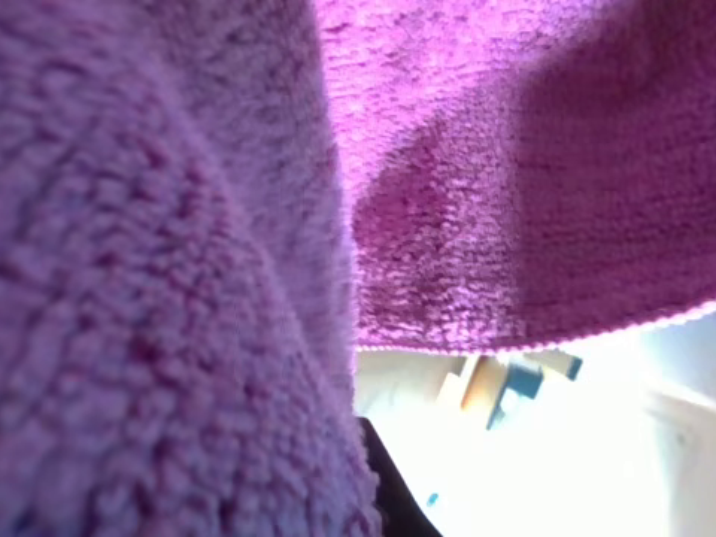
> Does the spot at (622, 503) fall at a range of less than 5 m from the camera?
yes
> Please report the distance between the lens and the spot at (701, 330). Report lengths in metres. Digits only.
2.8
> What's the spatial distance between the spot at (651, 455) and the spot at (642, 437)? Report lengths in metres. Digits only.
0.1
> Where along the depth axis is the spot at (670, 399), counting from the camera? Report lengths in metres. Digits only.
2.9
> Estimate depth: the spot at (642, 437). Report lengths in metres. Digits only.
2.9
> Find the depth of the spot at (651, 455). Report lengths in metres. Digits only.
2.9
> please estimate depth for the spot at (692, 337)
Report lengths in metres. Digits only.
2.8
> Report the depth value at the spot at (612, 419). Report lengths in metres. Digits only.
3.0
